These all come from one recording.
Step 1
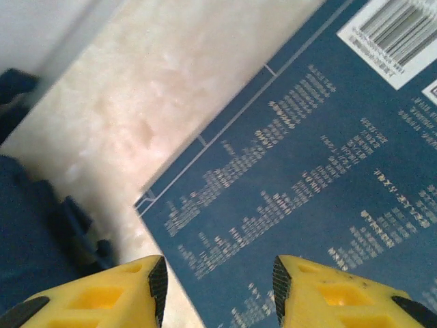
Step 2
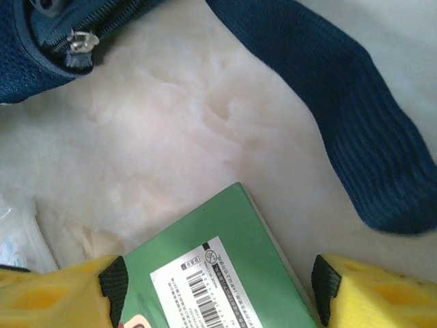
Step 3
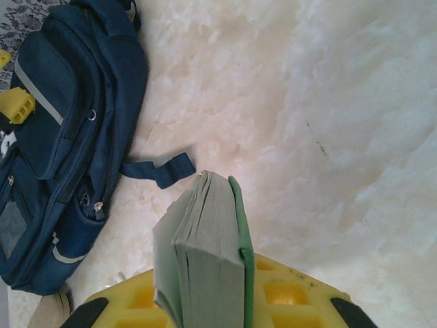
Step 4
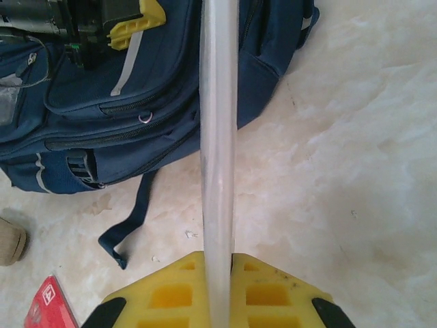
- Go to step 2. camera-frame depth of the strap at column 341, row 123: 76mm
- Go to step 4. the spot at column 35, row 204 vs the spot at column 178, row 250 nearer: The spot at column 178, row 250
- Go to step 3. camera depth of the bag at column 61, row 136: 328mm
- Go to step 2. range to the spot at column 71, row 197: 170mm
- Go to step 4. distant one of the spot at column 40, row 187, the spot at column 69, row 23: The spot at column 40, row 187
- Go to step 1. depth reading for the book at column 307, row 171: 119mm
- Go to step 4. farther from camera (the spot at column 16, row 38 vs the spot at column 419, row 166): The spot at column 16, row 38
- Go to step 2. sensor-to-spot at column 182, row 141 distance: 122mm
